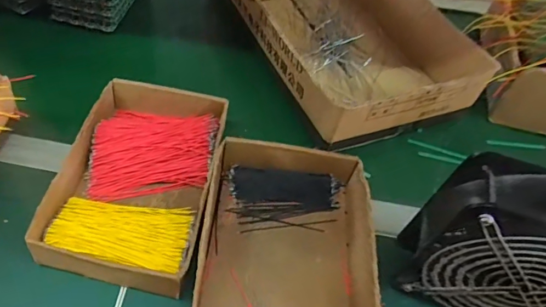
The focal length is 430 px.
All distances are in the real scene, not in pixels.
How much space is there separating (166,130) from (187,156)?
3.9 cm

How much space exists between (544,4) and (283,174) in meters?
0.45

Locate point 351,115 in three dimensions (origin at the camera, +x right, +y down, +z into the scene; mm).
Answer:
(79, -39, 488)

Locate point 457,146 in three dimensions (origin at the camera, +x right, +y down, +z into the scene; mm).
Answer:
(224, -8, 603)

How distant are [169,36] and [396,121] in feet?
1.45

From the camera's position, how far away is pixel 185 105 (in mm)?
496

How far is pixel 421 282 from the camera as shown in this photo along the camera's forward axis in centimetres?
40.0

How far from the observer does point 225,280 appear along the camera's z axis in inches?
15.49

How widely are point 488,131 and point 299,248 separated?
328 millimetres

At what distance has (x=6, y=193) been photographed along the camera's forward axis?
1.332ft

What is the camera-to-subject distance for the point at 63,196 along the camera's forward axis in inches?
15.30

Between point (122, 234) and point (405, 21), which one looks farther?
point (405, 21)

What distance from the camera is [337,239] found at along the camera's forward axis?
0.45m

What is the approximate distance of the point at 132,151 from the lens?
448mm

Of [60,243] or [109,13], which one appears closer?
[60,243]

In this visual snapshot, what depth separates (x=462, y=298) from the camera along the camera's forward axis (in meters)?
0.40

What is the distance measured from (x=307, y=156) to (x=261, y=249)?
0.362 ft

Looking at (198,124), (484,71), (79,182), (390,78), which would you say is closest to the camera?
(79,182)

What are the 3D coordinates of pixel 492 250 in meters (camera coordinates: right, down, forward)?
(0.150, 0.069, 0.339)

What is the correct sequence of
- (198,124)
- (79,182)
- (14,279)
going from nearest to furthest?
(14,279), (79,182), (198,124)

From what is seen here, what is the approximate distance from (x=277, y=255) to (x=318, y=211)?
0.07m

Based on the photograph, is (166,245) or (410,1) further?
(410,1)

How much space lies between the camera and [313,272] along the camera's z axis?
418 millimetres
